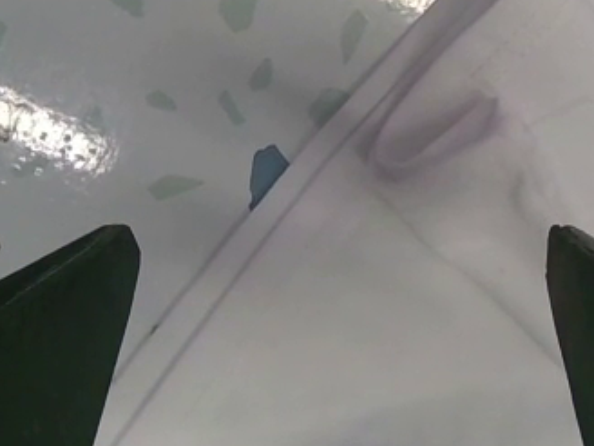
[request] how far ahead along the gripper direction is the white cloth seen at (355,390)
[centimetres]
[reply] 0.6
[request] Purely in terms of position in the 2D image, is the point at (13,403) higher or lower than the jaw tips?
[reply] lower
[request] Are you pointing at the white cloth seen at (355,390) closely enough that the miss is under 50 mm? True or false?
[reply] false
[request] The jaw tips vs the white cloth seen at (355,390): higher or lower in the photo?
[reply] higher
